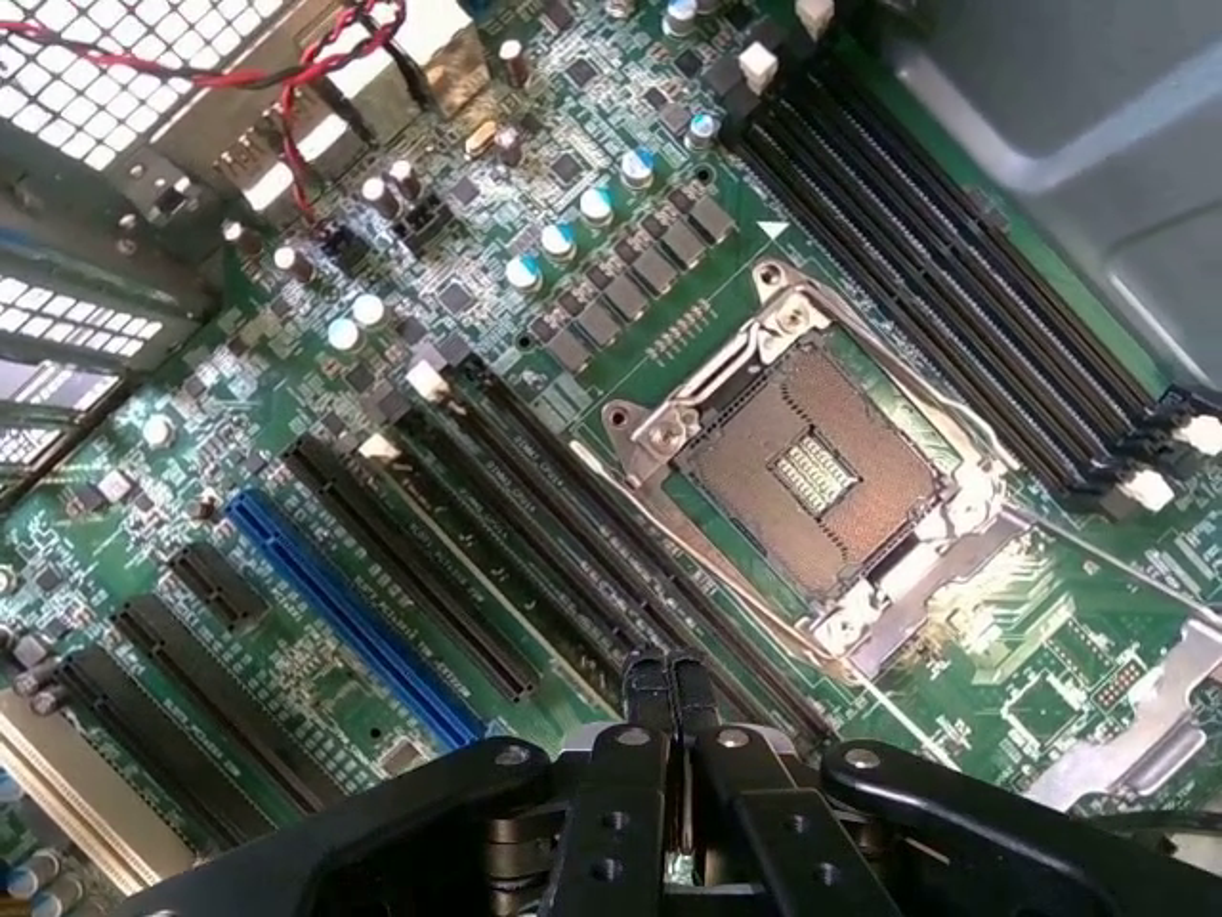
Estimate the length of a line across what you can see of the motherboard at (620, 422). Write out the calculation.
Physical size: about 30.6 cm
Edge pixels: (43, 478), (1163, 370)
Size in the image = sqrt((1163 - 43)^2 + (478 - 370)^2) = 1125 px
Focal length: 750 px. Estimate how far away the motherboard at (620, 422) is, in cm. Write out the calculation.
Distance from the camera = focal length * physical size / size in the image = 750 * 30.6 / 1125 = 20.4 cm
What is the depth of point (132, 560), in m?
0.202
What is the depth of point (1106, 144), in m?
0.169
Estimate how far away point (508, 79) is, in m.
0.200
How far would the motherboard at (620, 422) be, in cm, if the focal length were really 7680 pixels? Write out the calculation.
Distance from the camera = focal length * physical size / size in the image = 7680 * 30.6 / 1125 = 208.9 cm
